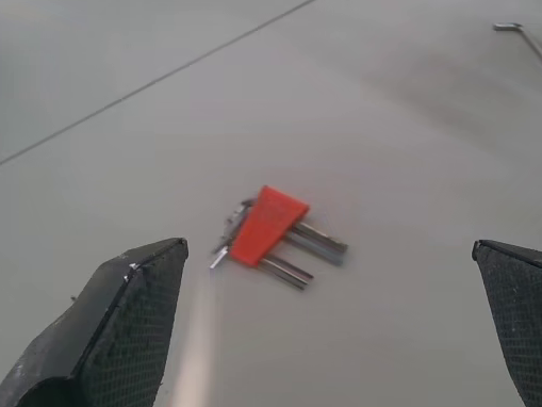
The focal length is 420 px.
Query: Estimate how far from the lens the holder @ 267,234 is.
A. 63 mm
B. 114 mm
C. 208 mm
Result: C
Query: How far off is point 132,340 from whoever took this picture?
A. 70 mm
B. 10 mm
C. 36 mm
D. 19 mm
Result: A
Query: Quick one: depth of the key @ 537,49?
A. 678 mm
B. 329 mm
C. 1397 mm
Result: B
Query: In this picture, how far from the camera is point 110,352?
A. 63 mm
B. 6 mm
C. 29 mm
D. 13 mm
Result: A
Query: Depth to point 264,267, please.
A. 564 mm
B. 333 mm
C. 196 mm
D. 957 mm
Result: C
